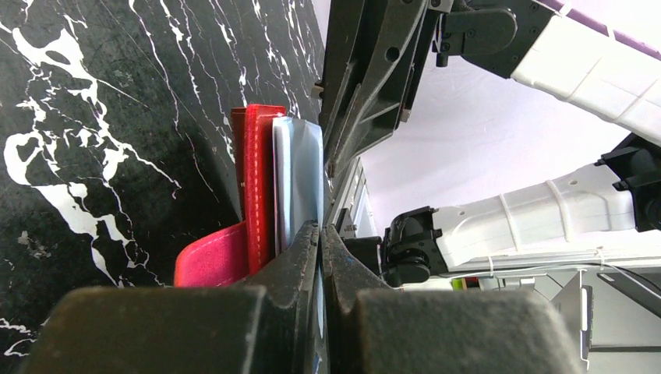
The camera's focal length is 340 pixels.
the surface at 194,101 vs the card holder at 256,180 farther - The surface at 194,101
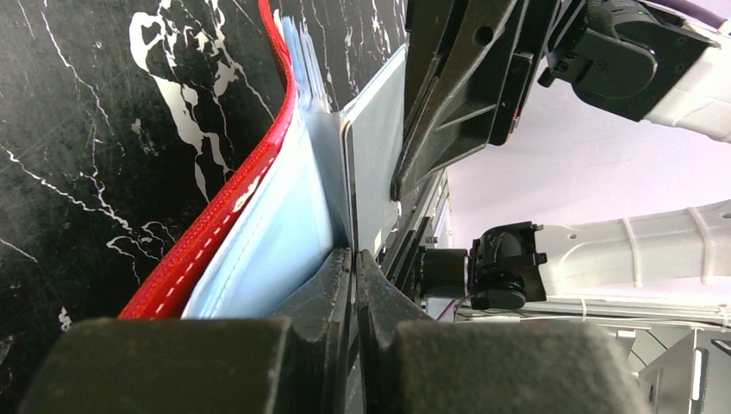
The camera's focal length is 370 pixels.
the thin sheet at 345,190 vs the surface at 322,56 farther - The surface at 322,56
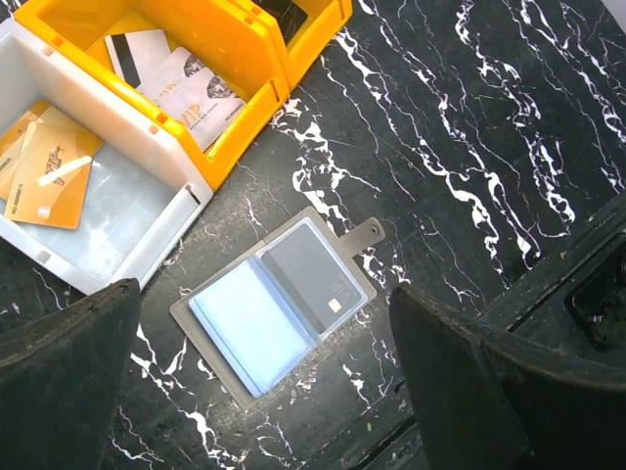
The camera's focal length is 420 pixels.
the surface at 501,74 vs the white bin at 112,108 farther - The surface at 501,74
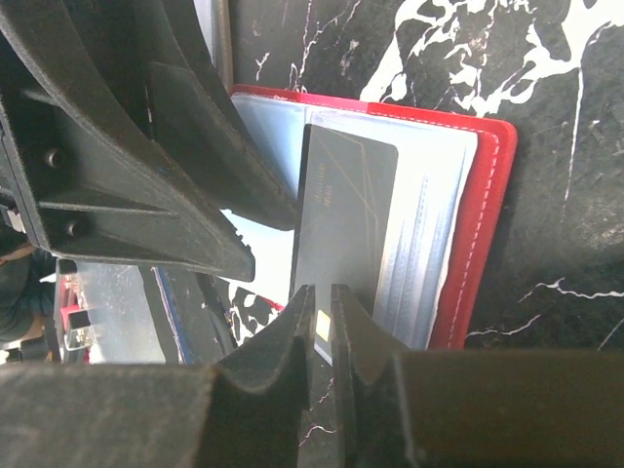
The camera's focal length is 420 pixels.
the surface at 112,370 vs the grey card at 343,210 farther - The grey card at 343,210
